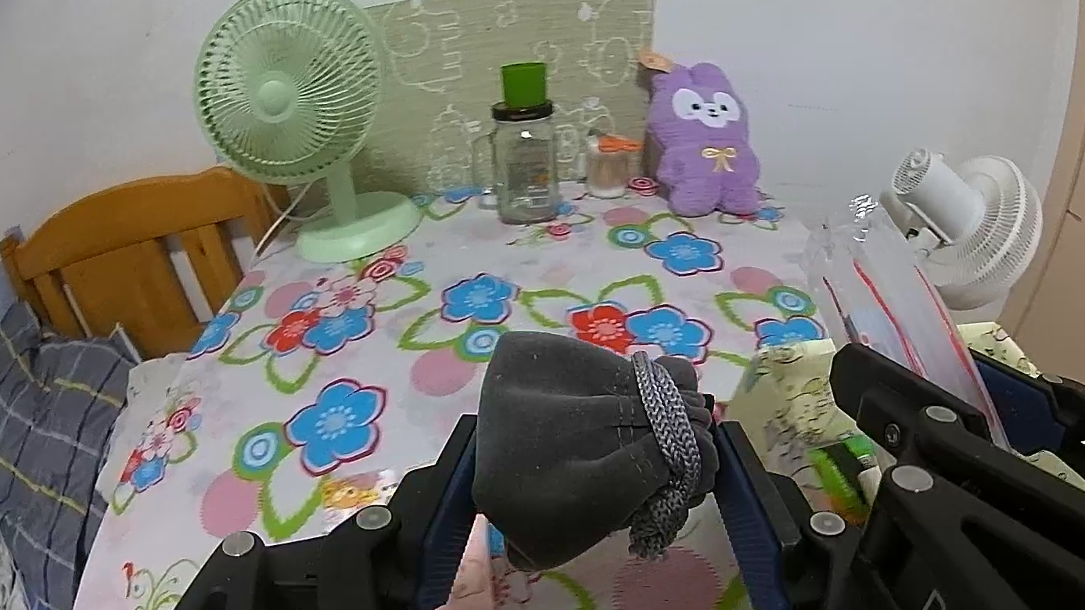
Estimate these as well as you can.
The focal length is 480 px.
**1.6 inches wide hole, the dark grey drawstring pouch pass or not
(Y/N)**
N.

**The dark grey drawstring pouch — depth? Reply in plain English.**
That's 3.7 inches.

